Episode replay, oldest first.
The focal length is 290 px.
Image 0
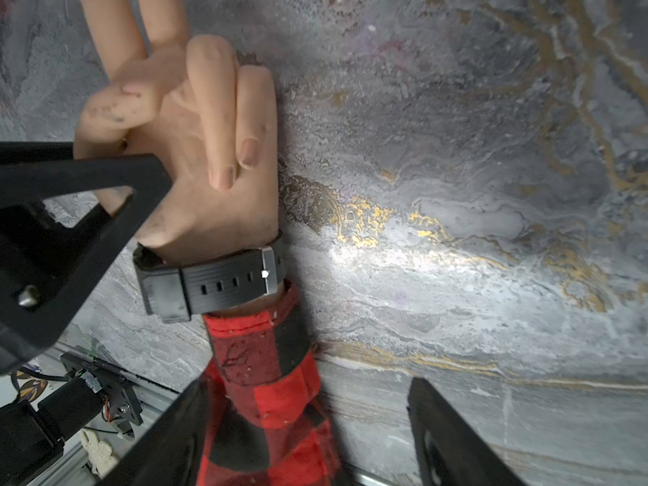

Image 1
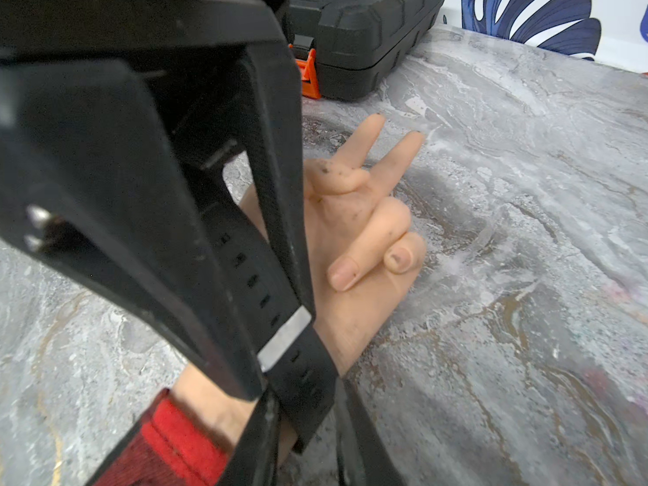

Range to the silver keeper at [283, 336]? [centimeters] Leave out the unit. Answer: 9
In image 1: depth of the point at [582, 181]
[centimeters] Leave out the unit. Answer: 24
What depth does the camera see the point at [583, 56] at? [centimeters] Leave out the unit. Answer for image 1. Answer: 39
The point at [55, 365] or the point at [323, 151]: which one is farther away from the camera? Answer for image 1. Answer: point at [323, 151]
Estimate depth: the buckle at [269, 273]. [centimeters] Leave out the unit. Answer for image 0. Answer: 15
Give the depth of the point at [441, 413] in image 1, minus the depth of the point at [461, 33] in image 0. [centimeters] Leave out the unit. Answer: 4
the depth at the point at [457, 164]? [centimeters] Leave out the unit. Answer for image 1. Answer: 25
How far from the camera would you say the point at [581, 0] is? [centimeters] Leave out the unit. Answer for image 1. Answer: 37
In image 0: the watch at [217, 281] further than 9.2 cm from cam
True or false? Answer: true
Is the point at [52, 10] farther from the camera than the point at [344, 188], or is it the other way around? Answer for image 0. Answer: point at [52, 10]
